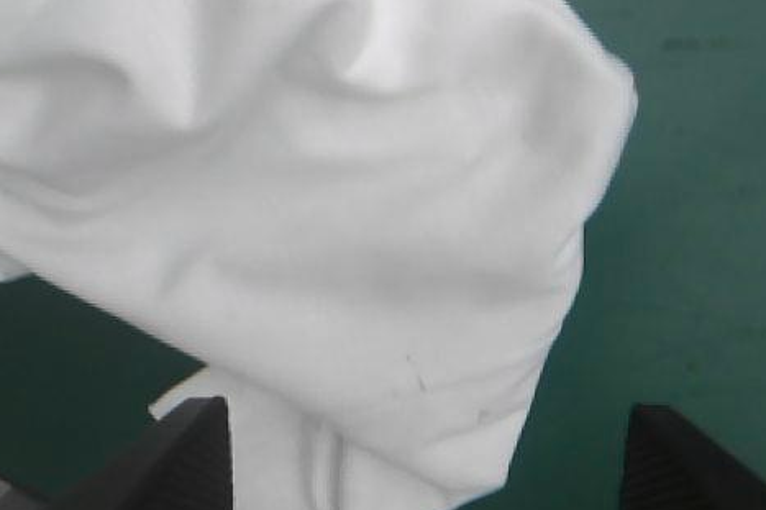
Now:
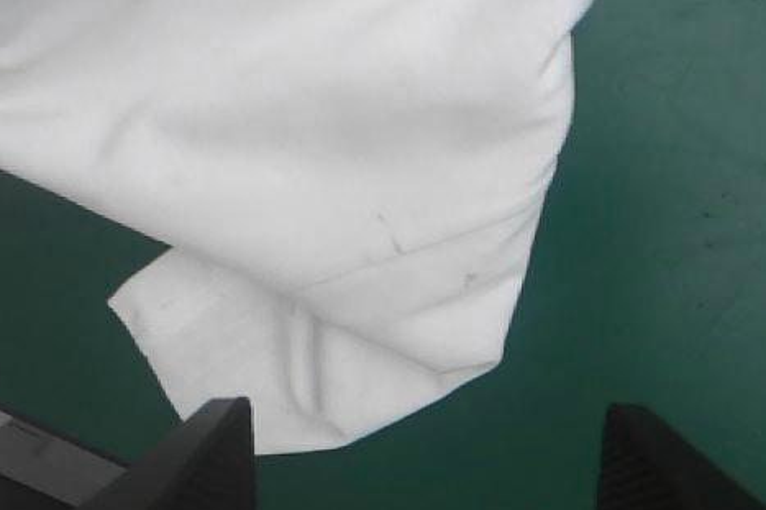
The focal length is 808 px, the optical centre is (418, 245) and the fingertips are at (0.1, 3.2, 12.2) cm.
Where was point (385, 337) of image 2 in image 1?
[403, 459]
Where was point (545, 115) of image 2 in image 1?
[557, 285]
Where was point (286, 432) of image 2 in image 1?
out of view
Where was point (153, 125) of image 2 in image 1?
[212, 266]
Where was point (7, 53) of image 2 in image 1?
[89, 200]
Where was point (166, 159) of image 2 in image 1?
[221, 296]
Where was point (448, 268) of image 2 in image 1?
[464, 404]
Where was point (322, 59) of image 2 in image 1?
[368, 226]
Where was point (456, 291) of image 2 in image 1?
[470, 424]
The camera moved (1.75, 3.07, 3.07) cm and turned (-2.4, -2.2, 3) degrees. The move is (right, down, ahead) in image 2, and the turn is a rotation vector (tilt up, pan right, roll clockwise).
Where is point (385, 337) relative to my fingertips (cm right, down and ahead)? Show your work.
Same point in image 1: (403, 459)
Lens distortion: small
With the camera's turn undone = (403, 459) rotated by (2.4, 2.2, -3) degrees = (444, 423)
Disparity in y = 423 - 337 = 86 px
Pixels from centre = 423 - 245 = 178 px
Depth = (focal length * move down - pixels from centre * move ahead) / disparity = (808 * 3.07 - 178 * 3.07) / 86 = (2480.56 - 546.46) / 86 = 1934.1 / 86 = 22.5 cm
Right of the camera = (x - centre x) * depth / focal length = (385 - 418) * 22.5 / 808 = -0.9 cm
Down from the camera = (y - centre y) * depth / focal length = (337 - 245) * 22.5 / 808 = 2.6 cm
From the fingertips = (right, down, depth) - fingertips = (-0.9, 2.6, 22.5) - (0.1, 3.2, 12.2) = (-1.0, -0.6, 10.3) cm
Between the fingers? no
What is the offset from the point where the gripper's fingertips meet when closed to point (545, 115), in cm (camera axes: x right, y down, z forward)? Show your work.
Same point in image 1: (557, 285)
Lens distortion: small
With the camera's turn undone = (557, 285) rotated by (2.4, 2.2, -3) degrees = (590, 243)
Disparity in y = 243 - 115 = 128 px
Pixels from centre = 243 - 245 = -2 px
Depth = (focal length * move down - pixels from centre * move ahead) / disparity = (808 * 3.07 - (-2) * 3.07) / 128 = (2480.56 - (-6.14)) / 128 = 2486.7 / 128 = 19.4 cm
Right of the camera = (x - centre x) * depth / focal length = (545 - 418) * 19.4 / 808 = 3.0 cm
Down from the camera = (y - centre y) * depth / focal length = (115 - 245) * 19.4 / 808 = -3.1 cm
From the fingertips = (right, down, depth) - fingertips = (3.0, -3.1, 19.4) - (0.1, 3.2, 12.2) = (2.9, -6.3, 7.2) cm
Between the fingers? no
